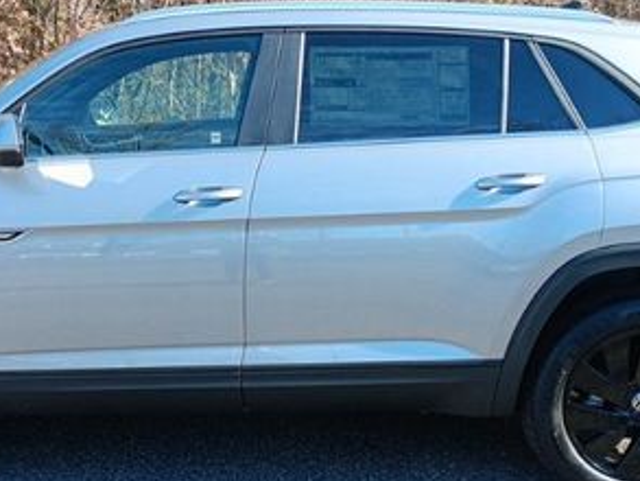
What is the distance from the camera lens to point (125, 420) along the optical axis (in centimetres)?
484

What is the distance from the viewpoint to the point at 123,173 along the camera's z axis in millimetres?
3788

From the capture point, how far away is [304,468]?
14.2ft

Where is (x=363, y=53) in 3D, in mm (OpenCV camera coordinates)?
(155, -683, 4045)

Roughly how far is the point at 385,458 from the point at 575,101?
5.28ft

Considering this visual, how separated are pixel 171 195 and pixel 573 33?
5.28 feet

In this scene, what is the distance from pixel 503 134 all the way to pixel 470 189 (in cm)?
26

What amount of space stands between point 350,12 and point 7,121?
1333mm

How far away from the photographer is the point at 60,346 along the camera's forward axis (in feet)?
12.6

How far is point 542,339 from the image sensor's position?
4.10m

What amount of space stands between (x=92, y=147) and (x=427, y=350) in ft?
4.69

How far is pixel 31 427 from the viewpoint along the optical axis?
4.74 metres

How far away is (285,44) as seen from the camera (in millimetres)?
4012

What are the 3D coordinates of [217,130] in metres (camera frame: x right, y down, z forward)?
(-0.38, -0.40, 3.93)

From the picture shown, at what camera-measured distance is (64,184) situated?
376 cm

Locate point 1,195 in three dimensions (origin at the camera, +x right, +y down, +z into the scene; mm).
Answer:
(-1127, -160, 3745)

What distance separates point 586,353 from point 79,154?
1982mm

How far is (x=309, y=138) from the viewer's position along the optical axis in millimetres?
3922
